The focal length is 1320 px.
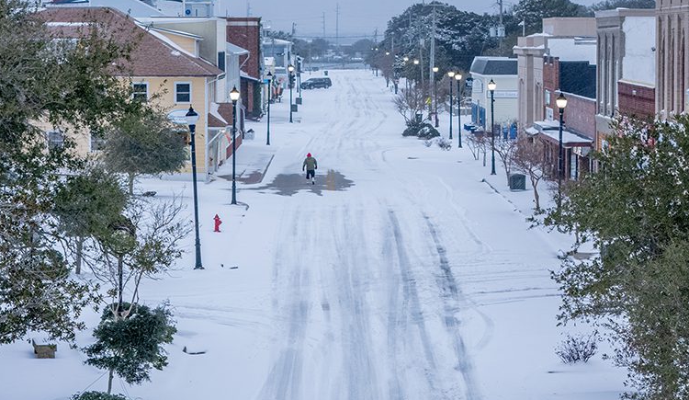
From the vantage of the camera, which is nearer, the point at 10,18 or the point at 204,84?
the point at 10,18

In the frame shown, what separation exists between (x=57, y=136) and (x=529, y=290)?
22.1 m

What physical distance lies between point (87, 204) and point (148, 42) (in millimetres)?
37103

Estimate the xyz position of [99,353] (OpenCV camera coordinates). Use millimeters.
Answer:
(-4385, 2748, 23747)

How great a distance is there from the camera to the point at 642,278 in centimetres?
1806

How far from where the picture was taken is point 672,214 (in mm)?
22555

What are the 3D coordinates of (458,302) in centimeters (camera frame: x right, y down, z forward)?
(288, 259, 3327)

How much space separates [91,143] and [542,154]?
18195 mm

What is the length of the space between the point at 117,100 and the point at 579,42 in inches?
1749

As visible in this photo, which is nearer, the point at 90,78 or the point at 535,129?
the point at 90,78

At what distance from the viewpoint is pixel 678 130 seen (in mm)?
23327

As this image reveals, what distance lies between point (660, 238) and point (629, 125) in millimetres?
4370

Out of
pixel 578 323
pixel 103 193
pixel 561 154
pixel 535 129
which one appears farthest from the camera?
pixel 535 129

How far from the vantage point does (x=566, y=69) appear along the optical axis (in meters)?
65.2

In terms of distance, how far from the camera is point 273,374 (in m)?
26.9

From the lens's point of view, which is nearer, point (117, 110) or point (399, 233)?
point (117, 110)

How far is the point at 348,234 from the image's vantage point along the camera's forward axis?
142 ft

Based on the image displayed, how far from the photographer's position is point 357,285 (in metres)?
35.5

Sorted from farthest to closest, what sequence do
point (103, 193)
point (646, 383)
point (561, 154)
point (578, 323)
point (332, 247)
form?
1. point (561, 154)
2. point (332, 247)
3. point (578, 323)
4. point (103, 193)
5. point (646, 383)

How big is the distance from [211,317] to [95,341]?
13.0 ft

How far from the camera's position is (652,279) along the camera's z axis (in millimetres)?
17596

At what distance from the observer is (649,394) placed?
57.6 feet

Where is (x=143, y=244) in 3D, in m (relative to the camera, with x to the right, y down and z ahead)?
(-4.48, 0.98, 29.60)
